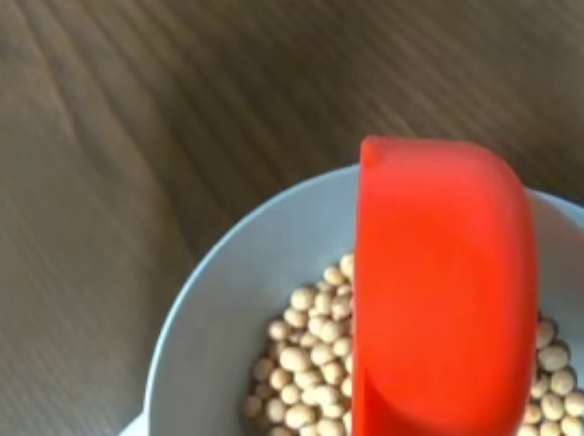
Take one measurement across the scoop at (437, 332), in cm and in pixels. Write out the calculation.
Real size ~ 2.7 cm
Endpoints: (355, 330), (533, 335)
Apparent size = sqrt((533 - 355)**2 + (335 - 330)**2) = 178 px
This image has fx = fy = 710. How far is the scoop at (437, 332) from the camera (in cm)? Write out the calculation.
Distance from the camera = focal length * real size / apparent size = 710 * 2.7 / 178 = 10.8 cm
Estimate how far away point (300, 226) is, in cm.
18.5
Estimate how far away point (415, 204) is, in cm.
10.4
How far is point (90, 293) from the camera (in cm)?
28.3
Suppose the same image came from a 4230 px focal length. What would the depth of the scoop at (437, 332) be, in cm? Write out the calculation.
Distance from the camera = focal length * real size / apparent size = 4230 * 2.7 / 178 = 64.2 cm
